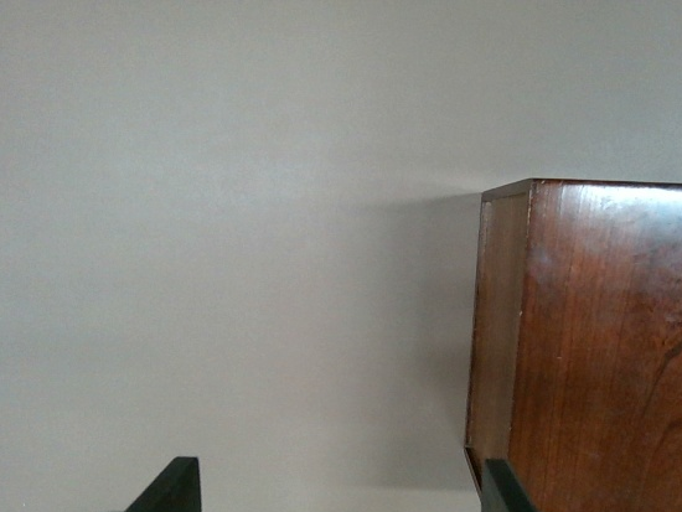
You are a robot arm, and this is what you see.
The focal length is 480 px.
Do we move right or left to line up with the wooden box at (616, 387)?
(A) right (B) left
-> (A)
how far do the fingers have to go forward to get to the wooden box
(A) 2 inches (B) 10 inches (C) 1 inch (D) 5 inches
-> (B)
